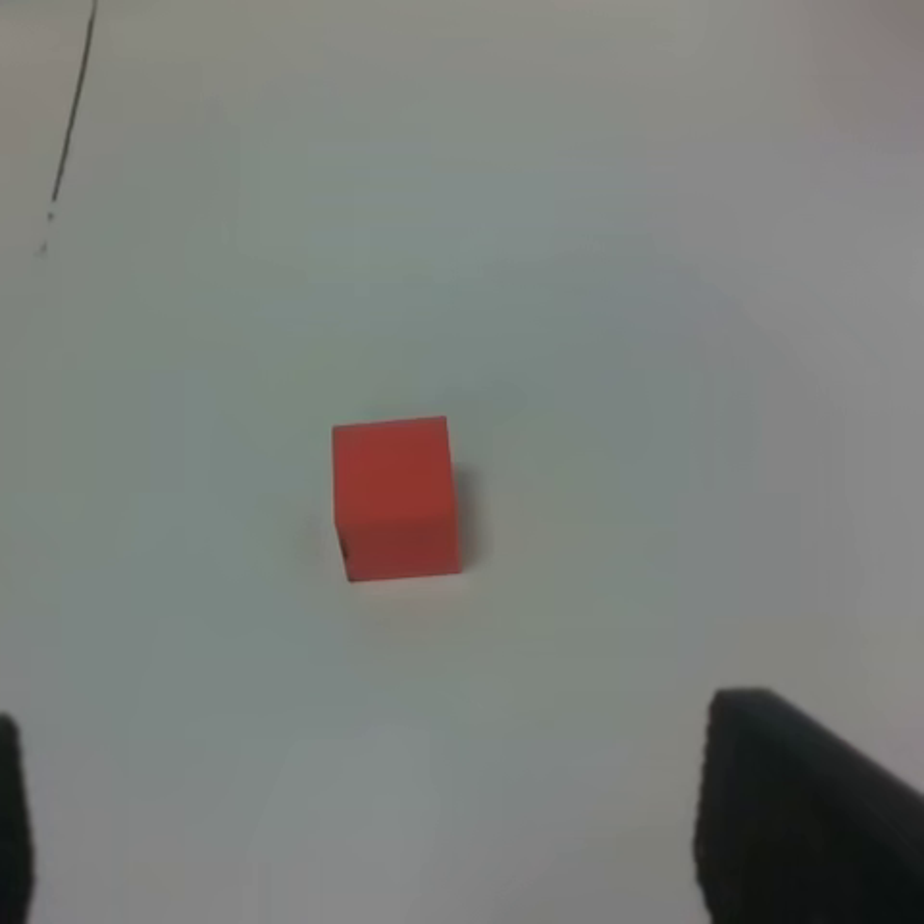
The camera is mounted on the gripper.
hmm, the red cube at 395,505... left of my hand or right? right
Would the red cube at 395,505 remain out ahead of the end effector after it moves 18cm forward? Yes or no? yes
